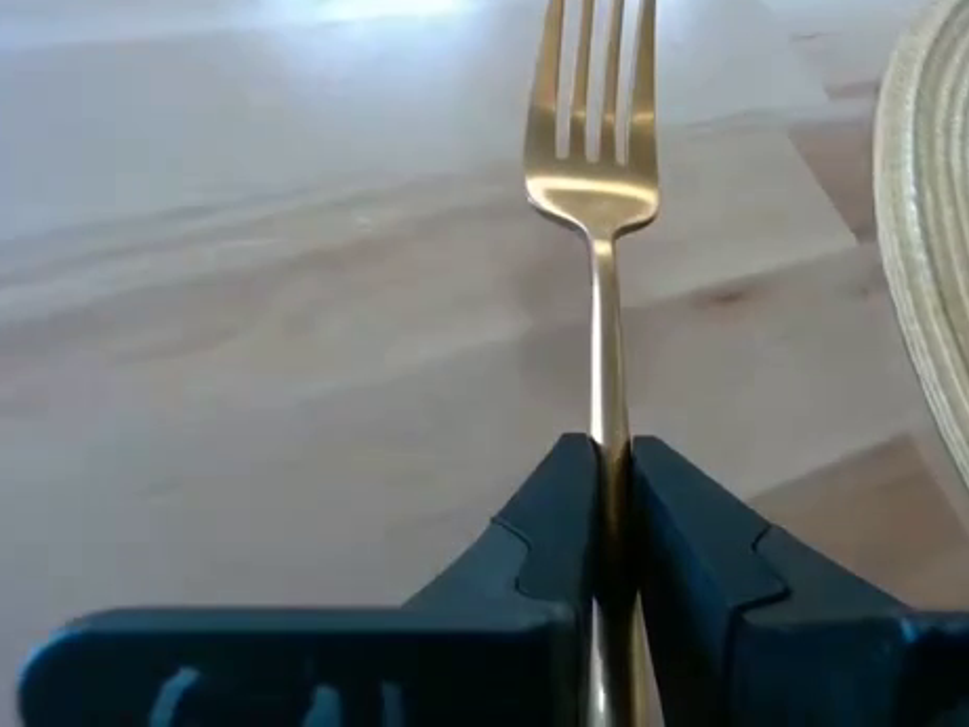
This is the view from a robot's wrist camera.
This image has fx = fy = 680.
Depth to the gold fork at x=598, y=160, please.
Answer:
Roughly 136 millimeters.
Depth to the tines at x=583, y=61, please.
Answer:
Roughly 144 millimeters.
how much left or right till im lined up with the gold fork at x=598, y=160
Answer:
2 millimeters left.
What is the up/down distance the TCP must travel in the tool frame to align with the tines at x=583, y=61?
Answer:
65 millimeters up.
How far is the tines at x=583, y=61 laterally from where the fingertips are?
Answer:
5 millimeters left.
